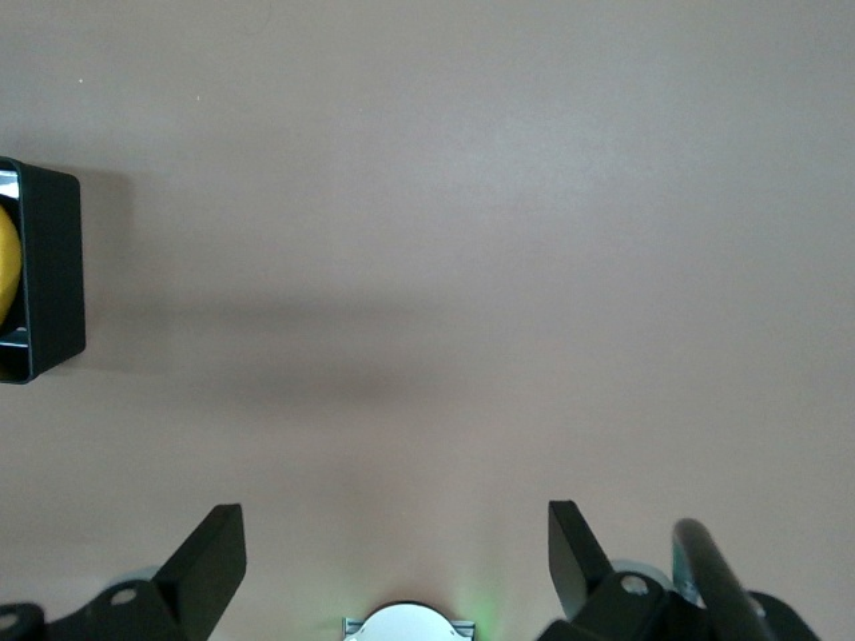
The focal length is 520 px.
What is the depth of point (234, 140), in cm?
60.9
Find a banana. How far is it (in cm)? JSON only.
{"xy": [10, 246], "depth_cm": 54.4}
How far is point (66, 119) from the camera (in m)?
0.61
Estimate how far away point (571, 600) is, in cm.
12.7
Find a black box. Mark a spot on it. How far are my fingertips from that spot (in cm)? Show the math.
Where the fingertips would meet: at (396, 510), depth ≈ 16.4 cm
Black box: at (43, 330), depth ≈ 57.1 cm
Forward = object depth - fingertip depth = 57.1 - 16.4 = 40.7 cm
Right of the fingertips ≈ -42.2 cm
Down from the fingertips ≈ -5.1 cm
Straight-line distance = sqrt(forward^2 + right^2 + down^2) = sqrt(40.7^2 + (-42.2)^2 + (-5.1)^2) = 58.9 cm
